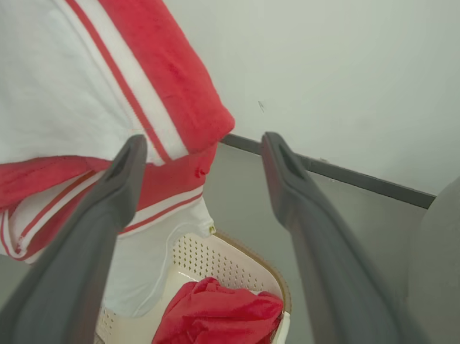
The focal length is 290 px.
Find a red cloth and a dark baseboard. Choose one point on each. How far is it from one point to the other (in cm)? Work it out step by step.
Red cloth: at (216, 313), depth ≈ 42.9 cm
Dark baseboard: at (367, 182), depth ≈ 77.6 cm
Gap across the image ≈ 46.2 cm
Depth gap = 77.6 − 42.9 = 34.7 cm
Distance = √(gap across the image² + depth gap²) = √(46.2² + 34.7²) = 57.8 cm
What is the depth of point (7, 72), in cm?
15.2
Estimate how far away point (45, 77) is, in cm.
14.9
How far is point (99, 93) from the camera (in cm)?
14.4
